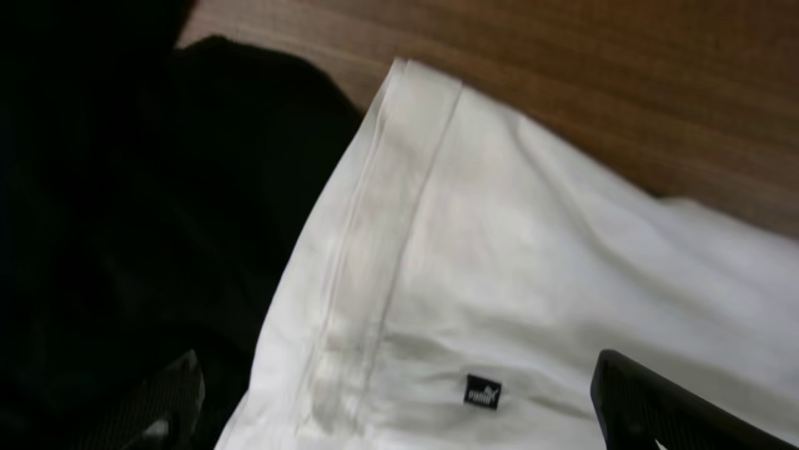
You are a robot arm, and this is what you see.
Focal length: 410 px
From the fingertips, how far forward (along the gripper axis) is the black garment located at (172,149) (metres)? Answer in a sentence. The gripper's remaining advance to be level with the black garment located at (172,149) is 0.092 metres.
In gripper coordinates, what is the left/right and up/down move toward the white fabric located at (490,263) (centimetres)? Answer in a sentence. To line the gripper up with the white fabric located at (490,263) in its own frame, it should move 4.3 centimetres right and 2.8 centimetres down.
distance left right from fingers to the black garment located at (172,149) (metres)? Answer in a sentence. The TCP must translate sideways to align with the black garment located at (172,149), by 0.093 metres left.
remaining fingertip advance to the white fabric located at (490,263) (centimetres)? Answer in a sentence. Along where the gripper points, the separation between its tips and the white fabric located at (490,263) is 9.3 centimetres.
